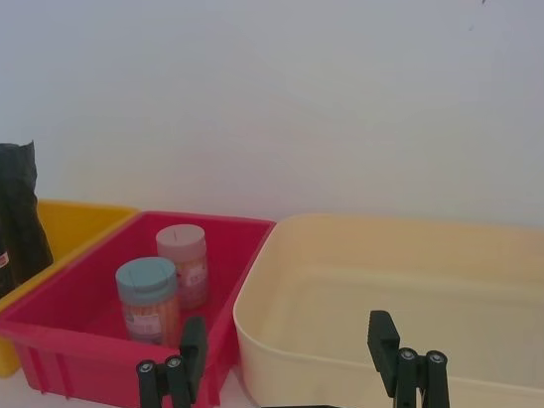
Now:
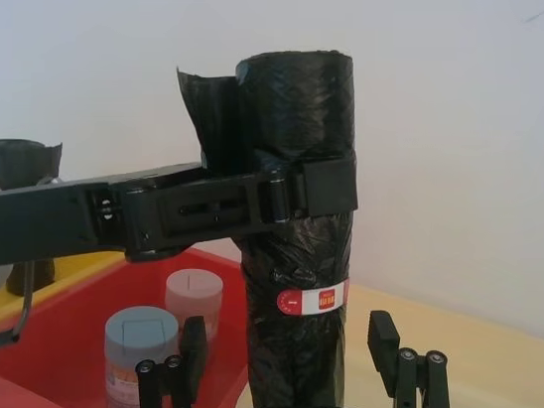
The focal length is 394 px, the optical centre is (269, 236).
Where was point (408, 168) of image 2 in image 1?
[343, 104]
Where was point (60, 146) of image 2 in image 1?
[32, 143]
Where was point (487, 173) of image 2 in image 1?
[408, 96]
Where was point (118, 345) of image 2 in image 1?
[130, 287]
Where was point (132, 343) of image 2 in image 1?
[141, 283]
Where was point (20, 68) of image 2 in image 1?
out of view
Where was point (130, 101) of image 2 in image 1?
[84, 92]
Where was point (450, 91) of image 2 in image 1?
[364, 31]
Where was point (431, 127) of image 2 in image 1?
[354, 65]
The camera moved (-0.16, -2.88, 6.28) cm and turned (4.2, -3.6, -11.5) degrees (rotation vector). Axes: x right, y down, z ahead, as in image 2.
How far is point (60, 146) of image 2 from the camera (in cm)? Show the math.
Same point in image 1: (32, 143)
Lens distortion: small
Without the rotation = (32, 143) rotated by (-4.2, 3.6, 11.5) degrees = (87, 135)
Disparity in x = 87 - 60 = 27 px
Pixels from centre = 87 - 269 = -182 px
Depth = (focal length * move right - pixels from centre * move ahead) / disparity = (394 * (-0.16) - (-182) * 6.28) / 27 = (-63.04 - (-1142.96)) / 27 = 1079.92 / 27 = 40.0 cm
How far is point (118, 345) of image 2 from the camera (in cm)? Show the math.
Same point in image 1: (130, 287)
Lens distortion: small
Without the rotation = (130, 287) rotated by (-4.2, 3.6, 11.5) degrees = (146, 289)
Disparity in y = 289 - 345 = -56 px
Pixels from centre = 289 - 236 = 53 px
Depth = (focal length * move down - pixels from centre * move ahead) / disparity = (394 * (-2.88) - 53 * 6.28) / (-56) = (-1134.72 - 332.84) / (-56) = -1467.56 / (-56) = 26.2 cm
